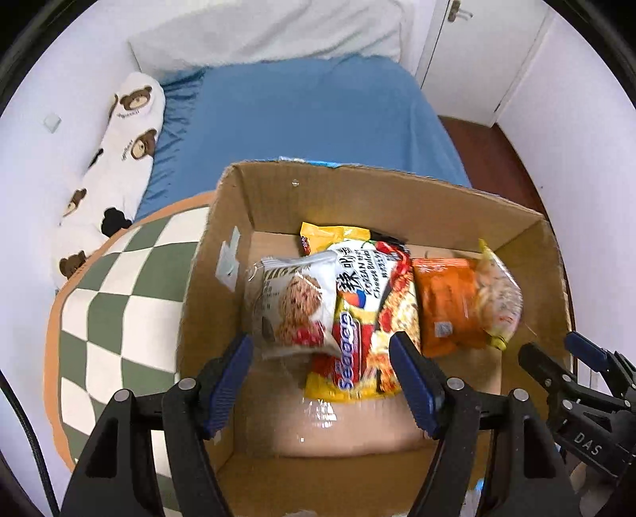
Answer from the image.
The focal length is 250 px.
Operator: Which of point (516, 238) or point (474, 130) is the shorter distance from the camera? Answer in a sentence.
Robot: Point (516, 238) sits closer.
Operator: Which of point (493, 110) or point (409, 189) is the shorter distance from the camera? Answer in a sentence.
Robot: Point (409, 189) sits closer.
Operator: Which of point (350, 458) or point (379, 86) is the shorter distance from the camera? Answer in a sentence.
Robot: Point (350, 458) sits closer.
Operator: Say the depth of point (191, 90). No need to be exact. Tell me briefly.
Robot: About 85 cm.
